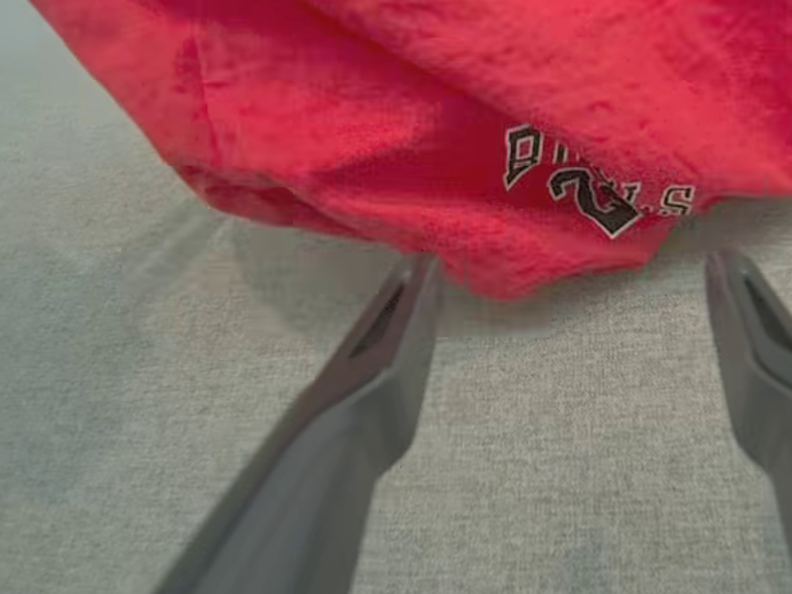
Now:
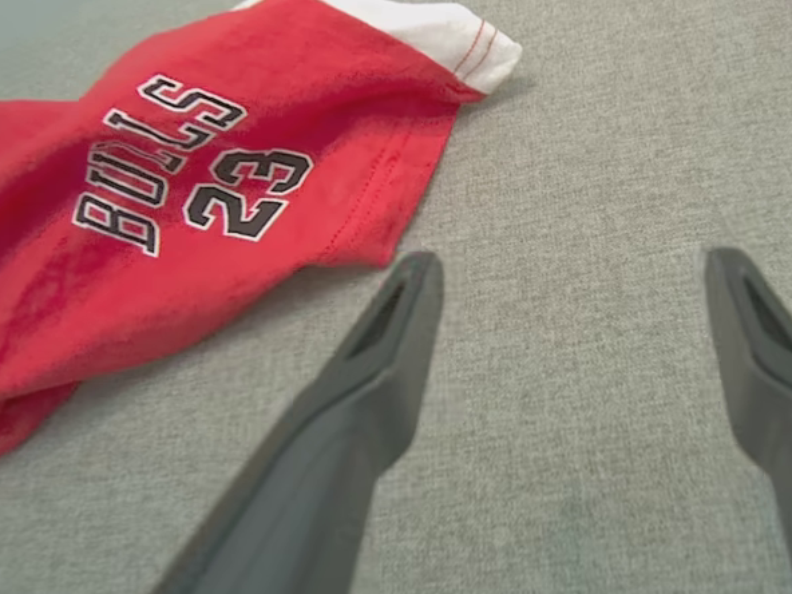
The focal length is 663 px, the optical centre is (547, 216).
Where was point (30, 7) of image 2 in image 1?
hidden
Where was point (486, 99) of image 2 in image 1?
hidden
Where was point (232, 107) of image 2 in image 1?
hidden
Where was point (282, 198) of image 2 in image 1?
hidden
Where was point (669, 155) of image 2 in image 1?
out of view
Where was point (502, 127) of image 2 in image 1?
hidden
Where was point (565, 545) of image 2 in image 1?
out of view
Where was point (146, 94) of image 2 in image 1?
hidden
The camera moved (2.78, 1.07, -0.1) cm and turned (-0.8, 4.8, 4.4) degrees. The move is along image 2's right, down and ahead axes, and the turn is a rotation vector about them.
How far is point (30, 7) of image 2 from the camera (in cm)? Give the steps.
In image 1: hidden, so can't triangulate
Depth: about 77.3 cm
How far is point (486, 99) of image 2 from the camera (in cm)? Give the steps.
In image 1: hidden, so can't triangulate
Depth: about 24.6 cm
